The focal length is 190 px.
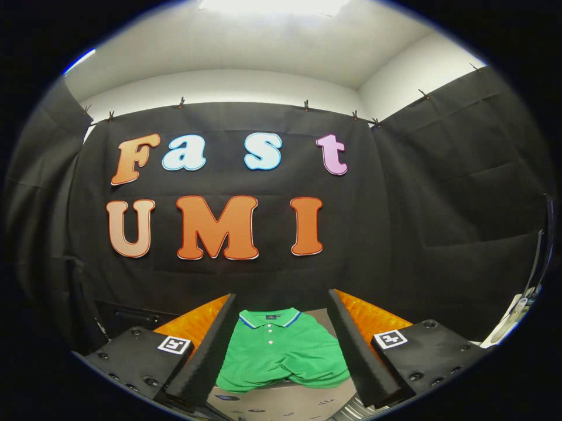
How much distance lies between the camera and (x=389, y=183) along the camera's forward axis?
113.1cm

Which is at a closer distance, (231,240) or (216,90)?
(231,240)

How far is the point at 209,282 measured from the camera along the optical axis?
0.798 metres

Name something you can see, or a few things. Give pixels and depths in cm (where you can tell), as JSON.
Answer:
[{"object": "green polo shirt", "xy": [281, 354], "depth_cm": 24.1}, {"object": "table", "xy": [281, 404]}, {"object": "black cloth wall", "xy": [428, 234], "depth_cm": 81.8}]

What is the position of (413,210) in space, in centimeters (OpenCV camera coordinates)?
(77.5, -0.7, 94.0)

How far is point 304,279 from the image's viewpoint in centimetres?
90.7

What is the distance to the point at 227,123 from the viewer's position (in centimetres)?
105.7

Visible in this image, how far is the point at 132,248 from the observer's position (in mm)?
731

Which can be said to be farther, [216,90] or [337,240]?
[216,90]

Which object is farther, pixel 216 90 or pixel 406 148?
pixel 216 90

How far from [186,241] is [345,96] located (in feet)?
7.671

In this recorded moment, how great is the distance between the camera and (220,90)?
136.1 centimetres

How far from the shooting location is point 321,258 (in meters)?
0.956

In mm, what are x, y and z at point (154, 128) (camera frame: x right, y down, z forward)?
(-820, -626, 938)

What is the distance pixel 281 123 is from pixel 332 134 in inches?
14.19

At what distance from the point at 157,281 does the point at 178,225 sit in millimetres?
344

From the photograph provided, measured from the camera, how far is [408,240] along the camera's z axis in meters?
0.941

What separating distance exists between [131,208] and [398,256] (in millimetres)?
1545
